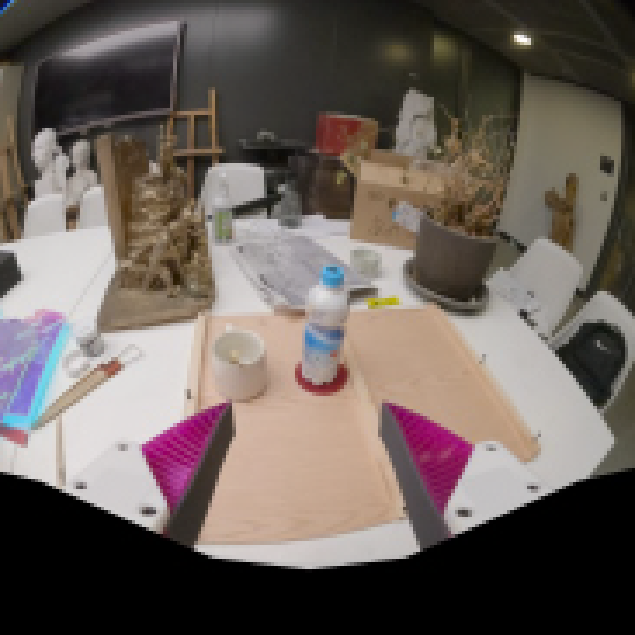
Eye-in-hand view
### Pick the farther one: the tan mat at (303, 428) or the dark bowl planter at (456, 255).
the dark bowl planter

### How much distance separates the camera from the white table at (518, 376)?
about 0.564 meters

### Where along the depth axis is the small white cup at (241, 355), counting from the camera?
about 0.515 meters

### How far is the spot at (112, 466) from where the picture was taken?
about 0.077 meters

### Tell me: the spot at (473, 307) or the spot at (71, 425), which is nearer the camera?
the spot at (71, 425)

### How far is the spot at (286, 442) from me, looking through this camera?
about 0.417 meters

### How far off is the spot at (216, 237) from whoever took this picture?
about 0.882 meters

